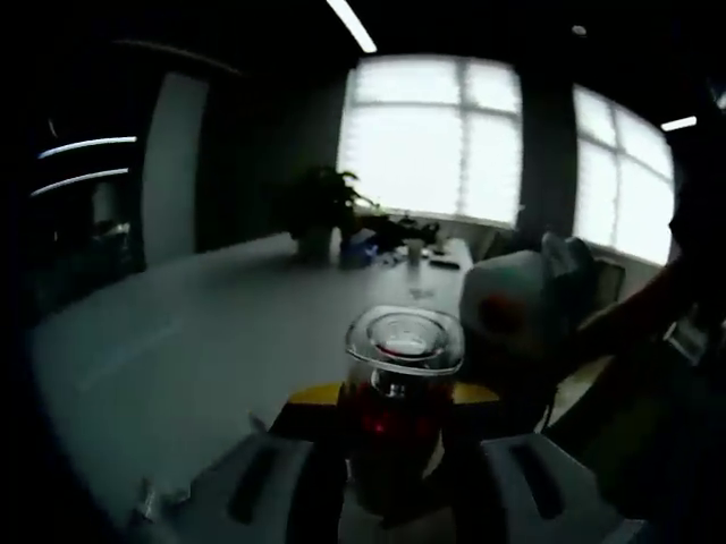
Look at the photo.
Does the gap between the lens and point (398, 153) exceed 400 cm? True or false? false
In terms of distance to the camera, which is greater: the cap at pixel (403, 341) or point (549, 214)? point (549, 214)
How much distance separates the camera from the potted plant at pixel (323, 204), in cm? A rough figure will do. 78 cm
Depth-wise, which is further back, point (245, 312) or point (352, 286)? point (352, 286)
Tell me by how much point (387, 347) is farther from the camera than point (305, 442). Measure in cm. A rough figure will do. 3 cm
Estimate the distance between the camera and point (469, 95). Measure in cm. A rough figure will do. 167 cm
